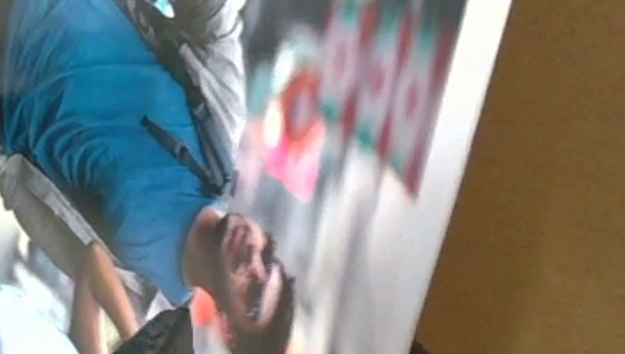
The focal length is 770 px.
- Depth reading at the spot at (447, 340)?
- I'd say 6.8 inches.
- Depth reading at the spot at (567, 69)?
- I'd say 6.1 inches.
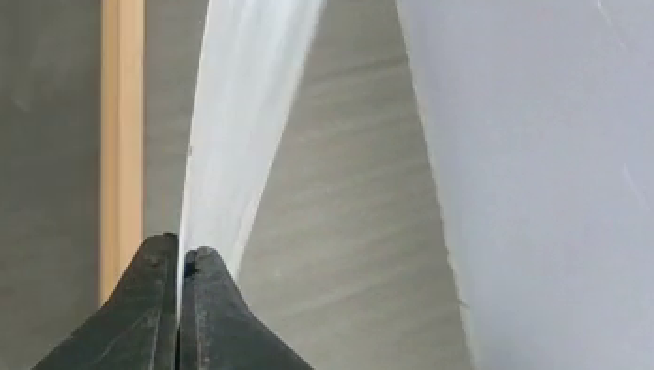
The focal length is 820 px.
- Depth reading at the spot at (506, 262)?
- I'd say 24.1 inches.
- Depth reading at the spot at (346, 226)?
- I'd say 22.2 inches.
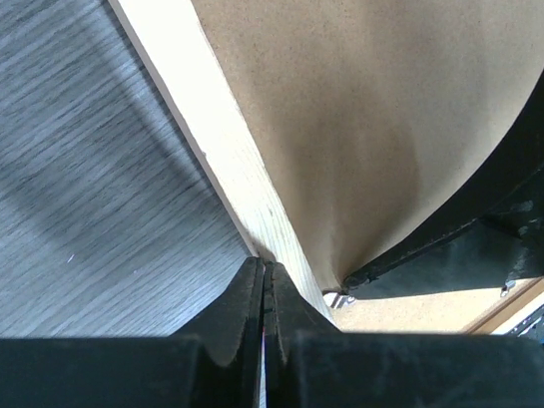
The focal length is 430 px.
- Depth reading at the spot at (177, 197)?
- I'd say 5.6 inches.
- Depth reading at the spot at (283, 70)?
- I'd say 5.2 inches.
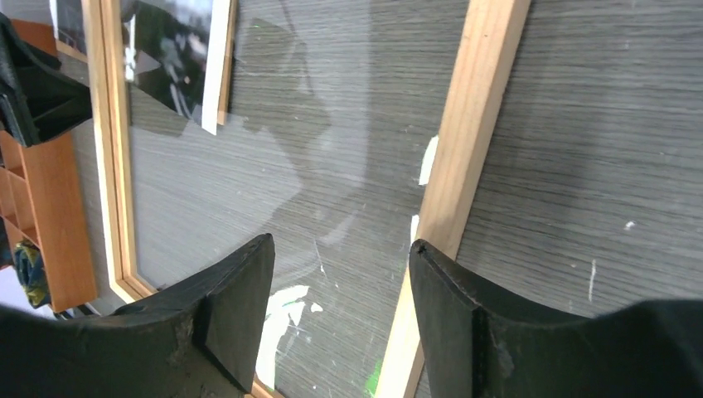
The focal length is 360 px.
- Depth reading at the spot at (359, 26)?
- I'd say 6.8 inches.
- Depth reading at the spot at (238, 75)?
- I'd say 9.1 inches.
